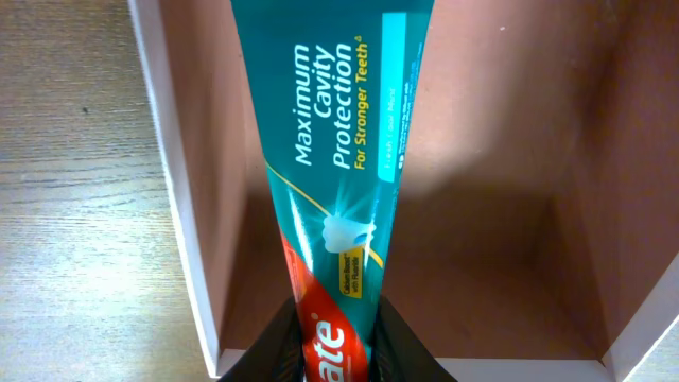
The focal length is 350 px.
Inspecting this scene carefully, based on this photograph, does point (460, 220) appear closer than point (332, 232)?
No

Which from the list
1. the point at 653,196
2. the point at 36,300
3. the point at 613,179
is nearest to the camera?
the point at 653,196

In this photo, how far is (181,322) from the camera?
0.892 ft

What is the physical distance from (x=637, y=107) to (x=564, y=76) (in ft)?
0.13

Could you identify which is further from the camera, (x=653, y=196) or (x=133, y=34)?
(x=133, y=34)

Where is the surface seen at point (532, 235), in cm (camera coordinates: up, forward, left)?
(-2.9, 22.8, -12.7)

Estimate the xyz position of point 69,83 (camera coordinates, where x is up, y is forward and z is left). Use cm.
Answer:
(5.8, 18.1, 14.4)

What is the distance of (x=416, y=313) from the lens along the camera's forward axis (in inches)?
7.49

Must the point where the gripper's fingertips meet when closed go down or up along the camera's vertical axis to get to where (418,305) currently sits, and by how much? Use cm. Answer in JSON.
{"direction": "down", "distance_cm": 3.1}

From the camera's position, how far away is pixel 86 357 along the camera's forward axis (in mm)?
293

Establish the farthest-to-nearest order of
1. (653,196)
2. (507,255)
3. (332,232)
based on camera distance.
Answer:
(507,255), (653,196), (332,232)

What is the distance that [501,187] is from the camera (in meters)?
0.21

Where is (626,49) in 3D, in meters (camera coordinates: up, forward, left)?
(0.067, 0.159, -0.134)

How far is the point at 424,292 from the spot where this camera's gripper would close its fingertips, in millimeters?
124

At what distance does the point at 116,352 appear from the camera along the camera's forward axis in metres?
0.29

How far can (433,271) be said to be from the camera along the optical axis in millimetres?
221

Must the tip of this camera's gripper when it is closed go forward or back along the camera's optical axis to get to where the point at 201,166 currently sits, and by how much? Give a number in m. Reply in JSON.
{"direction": "forward", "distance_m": 0.035}

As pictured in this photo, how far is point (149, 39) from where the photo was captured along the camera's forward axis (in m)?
0.09

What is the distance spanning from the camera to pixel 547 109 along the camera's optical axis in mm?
188

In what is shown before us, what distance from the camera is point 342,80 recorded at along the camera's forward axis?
5.2 cm

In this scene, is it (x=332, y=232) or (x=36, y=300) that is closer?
(x=332, y=232)

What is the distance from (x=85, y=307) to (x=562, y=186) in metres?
0.35

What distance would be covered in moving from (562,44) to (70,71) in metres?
0.25

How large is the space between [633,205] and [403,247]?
124 millimetres

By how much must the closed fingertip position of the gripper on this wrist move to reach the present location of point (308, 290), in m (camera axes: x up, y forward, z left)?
(0.015, -0.030, 0.005)

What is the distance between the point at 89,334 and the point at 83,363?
4.2 cm
